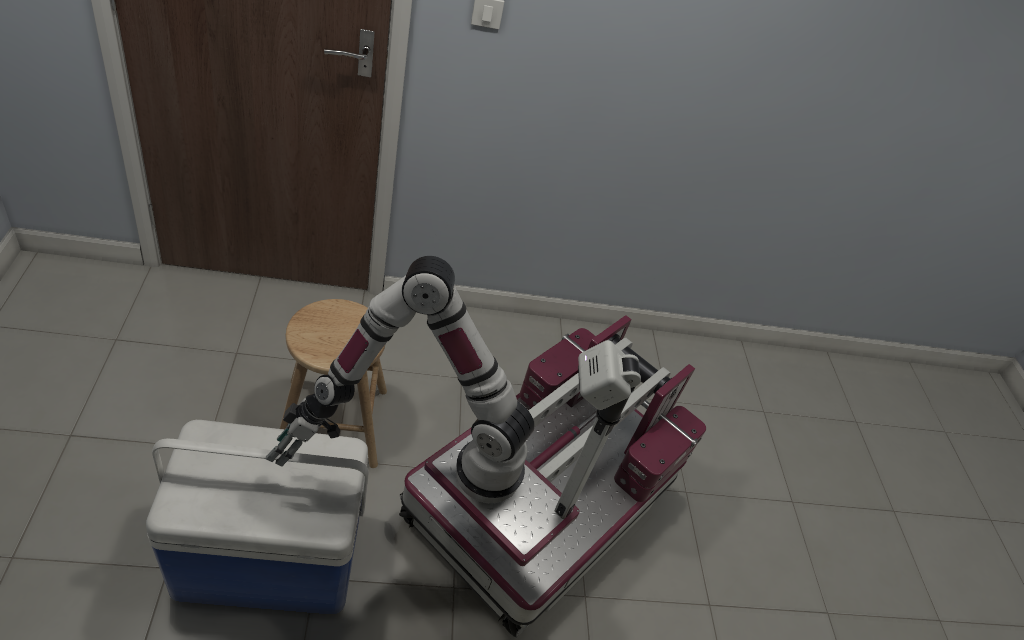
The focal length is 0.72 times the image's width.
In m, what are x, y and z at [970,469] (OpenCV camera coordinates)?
(1.818, 0.593, 2.964)

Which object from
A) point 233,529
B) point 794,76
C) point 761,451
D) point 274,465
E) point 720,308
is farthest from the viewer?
point 720,308

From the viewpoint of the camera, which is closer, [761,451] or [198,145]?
[198,145]

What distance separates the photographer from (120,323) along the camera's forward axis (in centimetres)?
264.5

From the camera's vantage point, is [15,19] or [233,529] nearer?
[233,529]

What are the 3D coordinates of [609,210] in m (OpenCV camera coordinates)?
(0.355, -0.399, 2.725)

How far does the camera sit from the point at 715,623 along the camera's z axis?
2299 millimetres

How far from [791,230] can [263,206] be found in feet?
6.39

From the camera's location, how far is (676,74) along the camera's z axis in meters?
2.35

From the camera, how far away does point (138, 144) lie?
2490mm

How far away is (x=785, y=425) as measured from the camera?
293.3cm

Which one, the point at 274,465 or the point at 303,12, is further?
the point at 303,12

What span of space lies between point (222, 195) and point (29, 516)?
3.871 feet

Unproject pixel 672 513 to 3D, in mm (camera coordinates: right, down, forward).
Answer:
(547, 659, 2546)

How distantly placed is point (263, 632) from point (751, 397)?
1980 mm

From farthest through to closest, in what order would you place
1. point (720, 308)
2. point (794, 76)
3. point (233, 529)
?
point (720, 308) > point (794, 76) > point (233, 529)

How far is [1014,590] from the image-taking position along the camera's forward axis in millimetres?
2603

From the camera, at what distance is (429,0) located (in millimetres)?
2167

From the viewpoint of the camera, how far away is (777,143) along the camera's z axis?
2535 mm

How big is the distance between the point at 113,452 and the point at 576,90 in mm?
1831

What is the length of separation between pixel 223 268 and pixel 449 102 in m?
1.15

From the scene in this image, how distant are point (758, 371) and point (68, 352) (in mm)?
2594

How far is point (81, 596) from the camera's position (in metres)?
2.00
